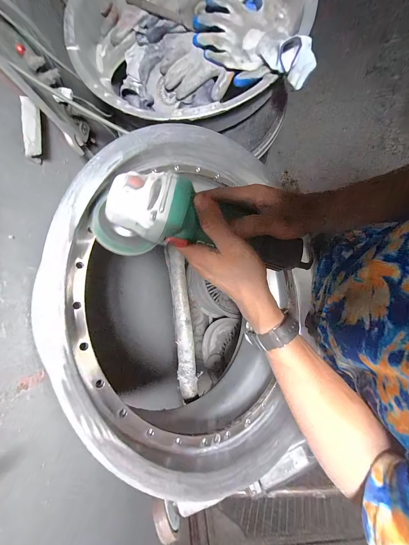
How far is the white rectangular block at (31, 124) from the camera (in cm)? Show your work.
Opposite edges: (28, 97), (32, 158)
Actual size ≈ 11.9 cm
Size in the image = √((32 − 28)² + (158 − 97)²) = 61 px
Focal length ≈ 230 px
Depth = focal length × actual size / size in the image = 230 × 11.9 / 61 = 44.9 cm
